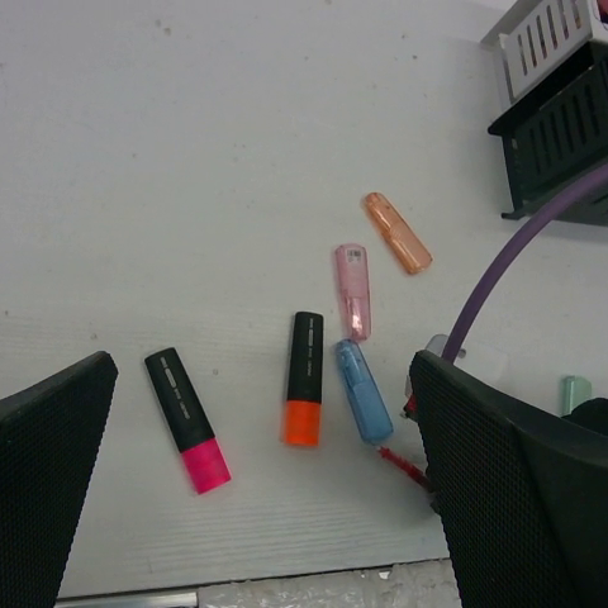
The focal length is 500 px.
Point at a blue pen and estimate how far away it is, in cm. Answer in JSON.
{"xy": [373, 421], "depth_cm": 39.2}
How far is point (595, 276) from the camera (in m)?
0.525
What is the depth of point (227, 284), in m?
0.400
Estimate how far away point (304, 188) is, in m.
0.446
